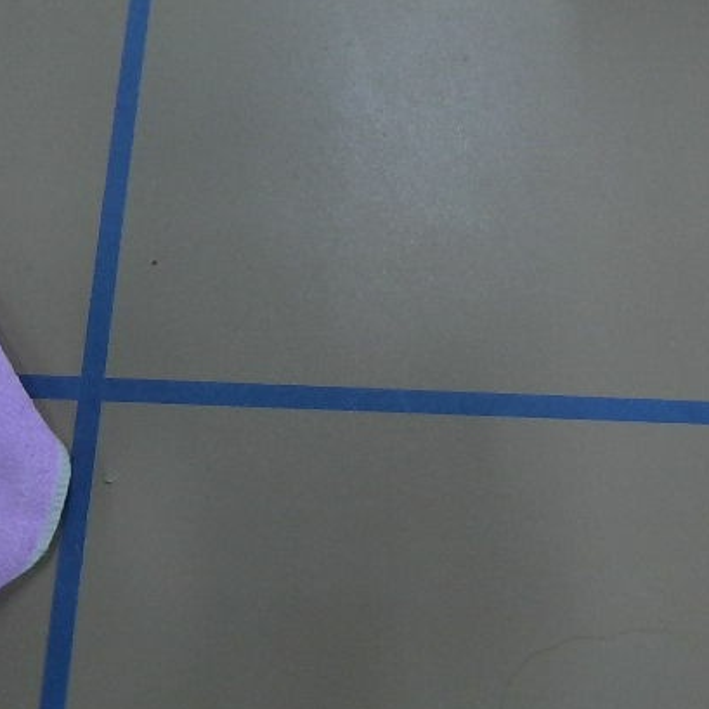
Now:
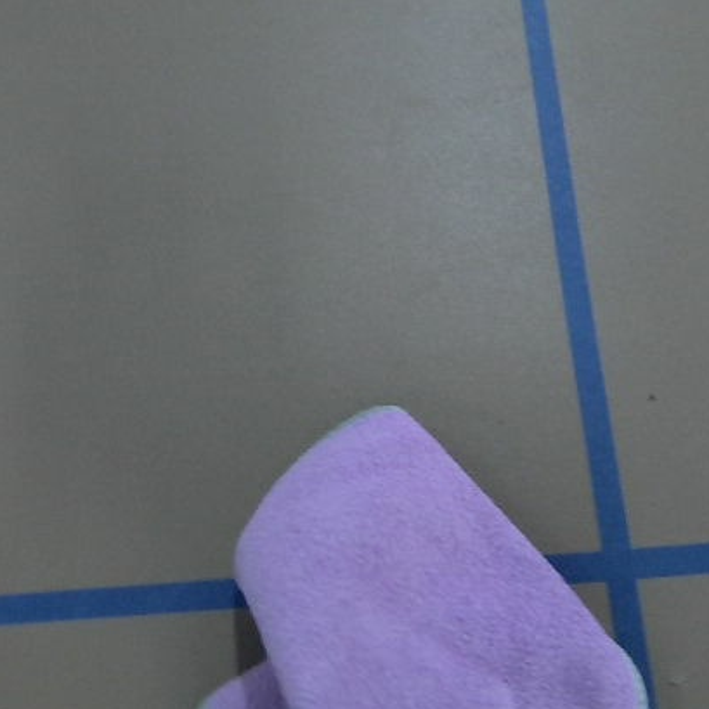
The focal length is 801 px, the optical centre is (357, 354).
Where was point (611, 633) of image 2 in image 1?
[64, 437]
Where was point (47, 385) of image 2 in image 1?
out of view
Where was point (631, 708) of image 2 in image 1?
[49, 488]
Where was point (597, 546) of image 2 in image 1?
[78, 372]
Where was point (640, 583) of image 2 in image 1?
[104, 404]
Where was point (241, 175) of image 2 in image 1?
out of view
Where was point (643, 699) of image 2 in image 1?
[65, 484]
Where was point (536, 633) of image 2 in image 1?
out of view
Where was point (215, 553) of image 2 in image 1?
out of view
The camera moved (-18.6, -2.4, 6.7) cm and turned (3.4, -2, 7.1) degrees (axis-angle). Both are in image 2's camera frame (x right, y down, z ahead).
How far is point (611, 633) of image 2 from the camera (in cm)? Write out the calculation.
Match in image 1: (64, 437)
Lens distortion: small
Without the rotation = (64, 437) rotated by (-3.4, 2, -7.1) degrees = (108, 518)
Shift in x = 108 - 611 = -503 px
Pixels from centre = 108 - 357 = -249 px
Depth = (focal length × move right - pixels from centre × move ahead) / shift = (801 × (-18.6) - (-249) × 6.7) / (-503) = (-14898.6 - (-1668.3)) / (-503) = -13230.3 / (-503) = 26.3 cm
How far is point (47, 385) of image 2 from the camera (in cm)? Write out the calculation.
Match in image 1: out of view, so can't triangulate
Estimated depth ≈ 30.2 cm
